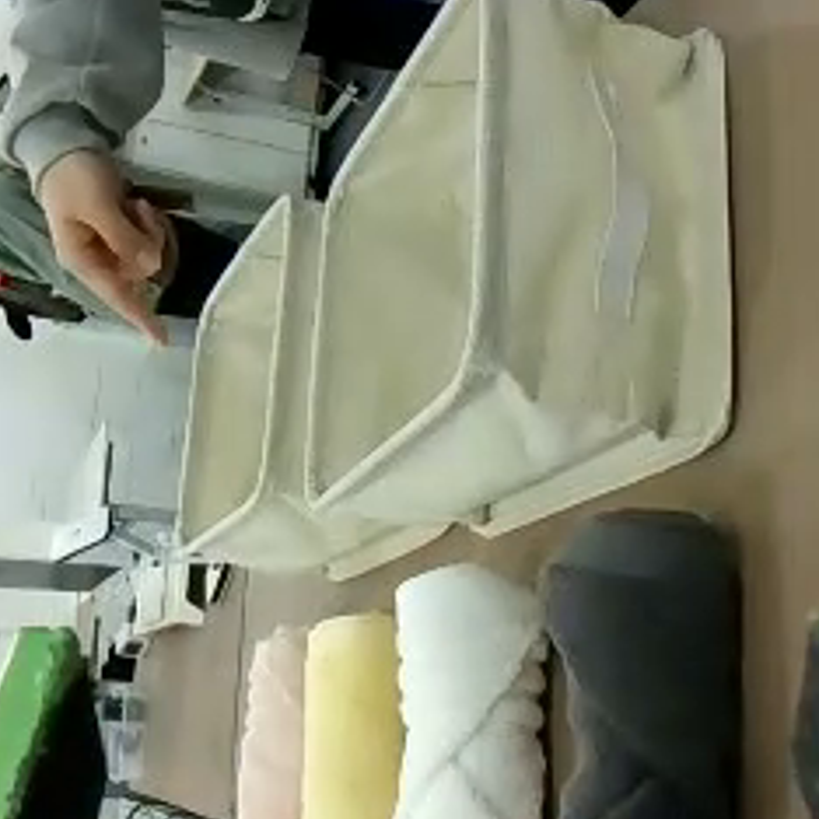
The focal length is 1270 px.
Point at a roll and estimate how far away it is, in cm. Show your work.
Location: (474, 645)
Opposite edges: (405, 769), (545, 771)
Size in pixels = sqrt((545 - 405)^2 + (771 - 769)^2) = 140 px
Actual size: about 7.3 cm
Depth = focal length * actual size / size in pixels = 1270 * 7.3 / 140 = 66.2 cm
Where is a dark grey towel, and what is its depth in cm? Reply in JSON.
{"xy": [645, 593], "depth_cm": 50.8}
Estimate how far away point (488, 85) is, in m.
0.561
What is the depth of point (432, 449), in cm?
59.6
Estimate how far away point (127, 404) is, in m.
5.812
